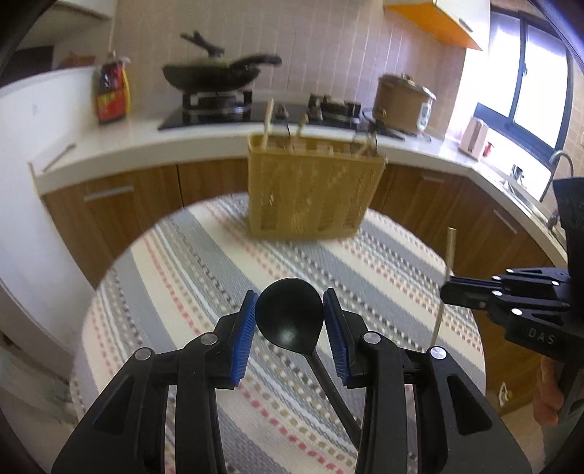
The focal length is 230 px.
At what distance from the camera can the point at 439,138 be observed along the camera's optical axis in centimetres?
108.1

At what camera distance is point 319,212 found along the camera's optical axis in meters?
0.319

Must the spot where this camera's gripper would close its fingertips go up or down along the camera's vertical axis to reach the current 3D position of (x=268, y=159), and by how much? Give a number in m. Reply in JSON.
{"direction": "up", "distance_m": 0.131}

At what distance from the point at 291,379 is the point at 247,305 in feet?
0.479

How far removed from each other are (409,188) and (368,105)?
0.641 meters

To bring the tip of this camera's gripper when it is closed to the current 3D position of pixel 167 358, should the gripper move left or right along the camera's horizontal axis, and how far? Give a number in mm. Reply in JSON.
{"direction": "left", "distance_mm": 46}

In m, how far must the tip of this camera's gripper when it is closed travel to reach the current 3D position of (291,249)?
0.204

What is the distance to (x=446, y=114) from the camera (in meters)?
0.979

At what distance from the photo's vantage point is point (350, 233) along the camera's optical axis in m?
0.365

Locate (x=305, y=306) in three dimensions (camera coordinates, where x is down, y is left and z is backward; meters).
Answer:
(0.034, -0.007, -0.115)

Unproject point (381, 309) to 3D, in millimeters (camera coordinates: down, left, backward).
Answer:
(90, -121, -274)

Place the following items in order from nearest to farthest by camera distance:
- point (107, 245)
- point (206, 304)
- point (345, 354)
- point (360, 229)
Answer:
point (345, 354)
point (206, 304)
point (360, 229)
point (107, 245)

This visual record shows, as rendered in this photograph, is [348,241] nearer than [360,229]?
Yes

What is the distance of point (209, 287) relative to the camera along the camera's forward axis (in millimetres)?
269

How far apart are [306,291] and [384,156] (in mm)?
251

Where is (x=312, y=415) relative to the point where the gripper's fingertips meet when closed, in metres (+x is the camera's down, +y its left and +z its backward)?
(0.137, -0.021, -0.042)

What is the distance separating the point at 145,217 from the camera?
45.1 cm

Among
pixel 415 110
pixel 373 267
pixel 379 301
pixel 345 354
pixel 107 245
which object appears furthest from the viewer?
pixel 415 110

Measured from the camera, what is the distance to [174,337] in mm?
212

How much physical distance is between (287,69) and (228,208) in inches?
31.85

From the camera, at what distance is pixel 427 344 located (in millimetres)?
236

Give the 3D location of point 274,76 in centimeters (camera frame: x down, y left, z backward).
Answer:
(-72.2, 7.6, -78.8)

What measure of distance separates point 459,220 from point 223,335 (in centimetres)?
107.4

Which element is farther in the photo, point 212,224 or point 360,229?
point 360,229

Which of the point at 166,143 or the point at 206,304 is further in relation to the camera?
the point at 166,143

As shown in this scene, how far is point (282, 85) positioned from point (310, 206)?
0.836 m

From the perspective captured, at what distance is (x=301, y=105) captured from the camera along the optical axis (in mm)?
786
